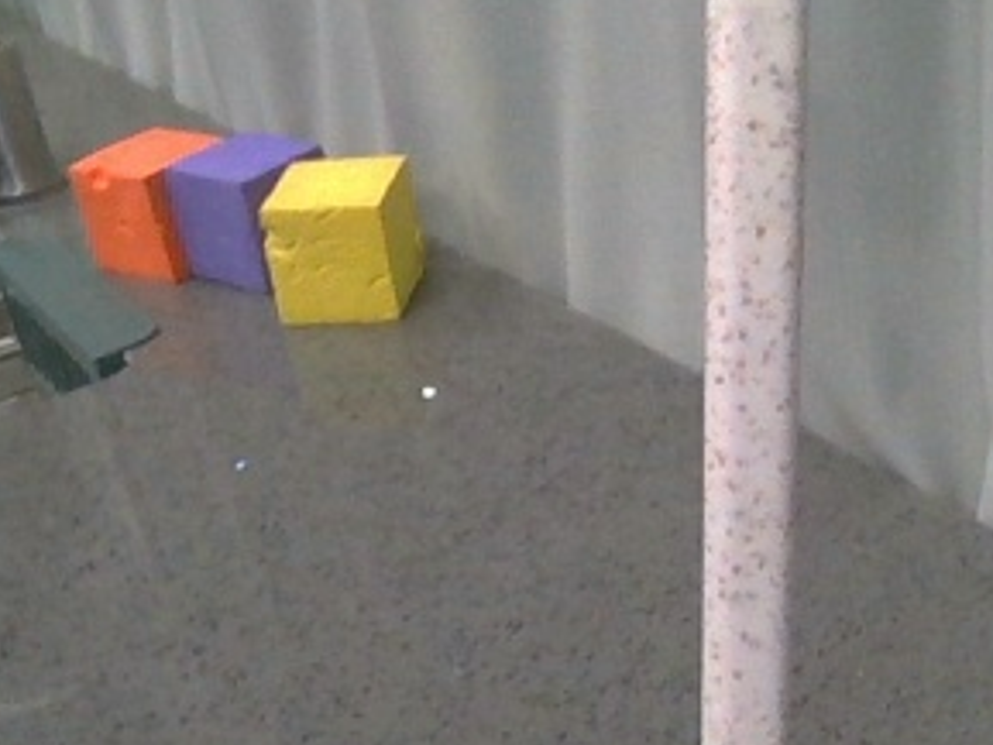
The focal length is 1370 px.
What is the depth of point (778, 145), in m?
0.08
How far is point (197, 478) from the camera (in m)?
0.56
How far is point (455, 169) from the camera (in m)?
0.69
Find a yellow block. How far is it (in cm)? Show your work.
Location: (341, 235)
Endpoints: (340, 158), (347, 319)
Apparent size = √((347 − 340)² + (319 − 158)²) = 161 px
Real size ≈ 7.9 cm
Distance from the camera = focal length × real size / apparent size = 1370 × 7.9 / 161 = 67.2 cm
